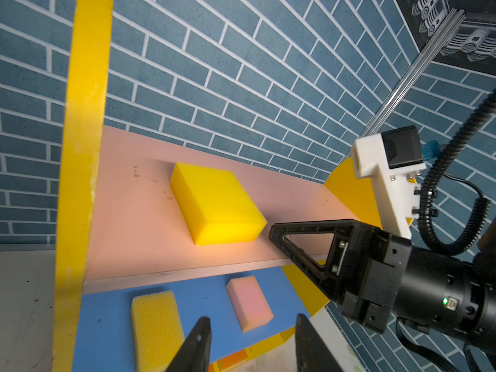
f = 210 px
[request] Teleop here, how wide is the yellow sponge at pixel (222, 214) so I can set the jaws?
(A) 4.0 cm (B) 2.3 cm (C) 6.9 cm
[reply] (C) 6.9 cm
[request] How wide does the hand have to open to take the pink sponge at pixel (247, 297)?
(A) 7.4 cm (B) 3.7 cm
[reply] (A) 7.4 cm
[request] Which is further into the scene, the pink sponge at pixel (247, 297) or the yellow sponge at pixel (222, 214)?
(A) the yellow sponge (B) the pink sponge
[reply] (B) the pink sponge
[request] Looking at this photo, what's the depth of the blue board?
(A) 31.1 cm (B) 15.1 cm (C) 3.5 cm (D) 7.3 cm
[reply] (A) 31.1 cm
